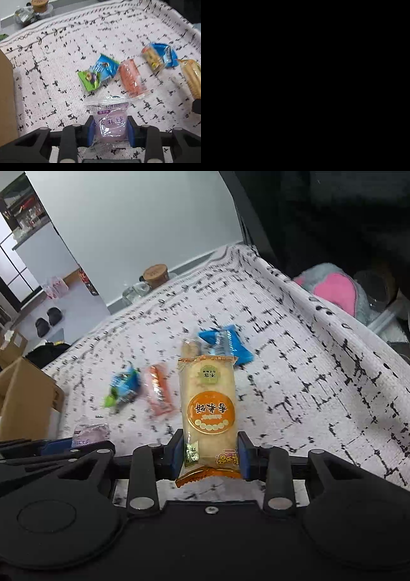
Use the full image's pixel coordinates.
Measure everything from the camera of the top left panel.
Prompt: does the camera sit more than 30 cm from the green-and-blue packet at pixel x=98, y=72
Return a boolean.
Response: false

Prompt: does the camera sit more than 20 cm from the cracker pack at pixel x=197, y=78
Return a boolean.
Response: false

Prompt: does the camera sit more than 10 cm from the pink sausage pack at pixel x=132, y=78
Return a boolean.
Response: true

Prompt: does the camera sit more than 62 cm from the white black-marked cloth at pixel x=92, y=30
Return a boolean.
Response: false

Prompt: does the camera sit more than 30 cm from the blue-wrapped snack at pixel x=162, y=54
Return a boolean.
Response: false

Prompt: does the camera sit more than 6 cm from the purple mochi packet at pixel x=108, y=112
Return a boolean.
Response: true

